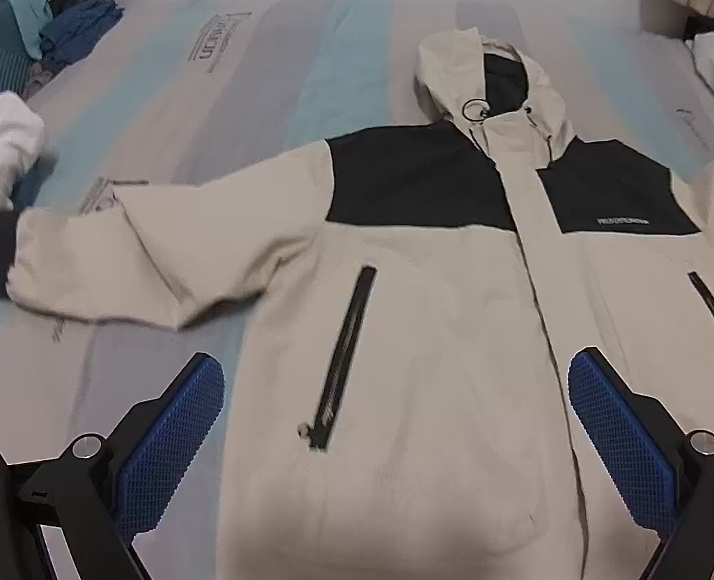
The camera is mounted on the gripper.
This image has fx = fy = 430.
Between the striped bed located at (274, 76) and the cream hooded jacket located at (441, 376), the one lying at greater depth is the striped bed.
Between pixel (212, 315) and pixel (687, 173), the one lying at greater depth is pixel (687, 173).
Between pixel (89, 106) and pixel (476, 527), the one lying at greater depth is pixel (89, 106).
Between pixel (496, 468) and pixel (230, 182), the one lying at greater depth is pixel (230, 182).
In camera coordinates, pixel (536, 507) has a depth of 10.1 inches.
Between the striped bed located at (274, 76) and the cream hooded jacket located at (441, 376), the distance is 23.2 inches.
